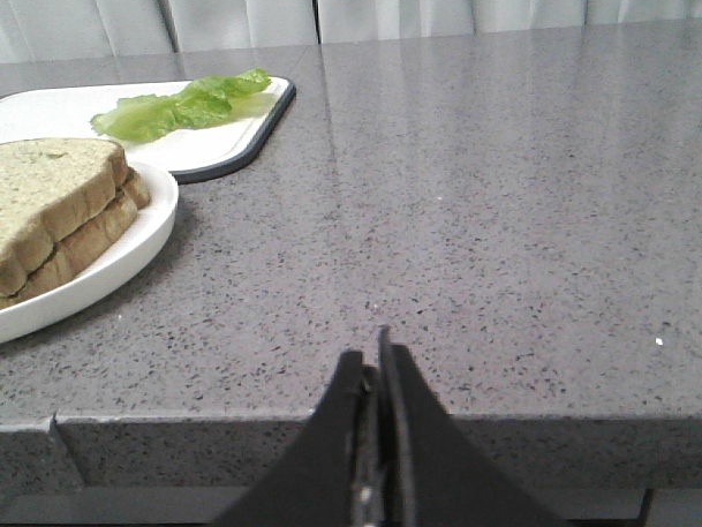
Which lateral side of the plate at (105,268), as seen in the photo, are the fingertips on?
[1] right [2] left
1
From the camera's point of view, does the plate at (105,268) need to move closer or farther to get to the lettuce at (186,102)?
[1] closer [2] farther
2
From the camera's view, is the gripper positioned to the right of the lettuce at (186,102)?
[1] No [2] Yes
2
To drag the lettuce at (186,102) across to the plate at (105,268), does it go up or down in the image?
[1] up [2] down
2
